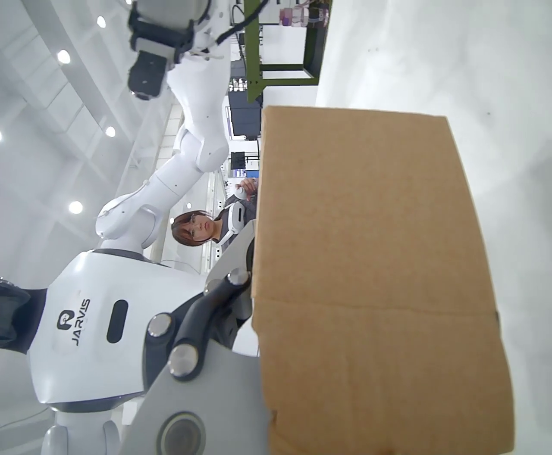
From the viewpoint of this photo, the surface at (101, 7) is 3.795 meters away.
Relative to the camera, the surface at (440, 162) sits at a depth of 0.071 meters.
The Euclidean distance from the surface at (474, 66) to the surface at (101, 7) measures 6.812 meters.
The surface at (108, 166) appears at a camera distance of 4.460 meters.
Seen from the camera, the surface at (117, 204) lies at a depth of 0.476 meters.
The surface at (219, 436) lies at roughly 0.043 meters from the camera.
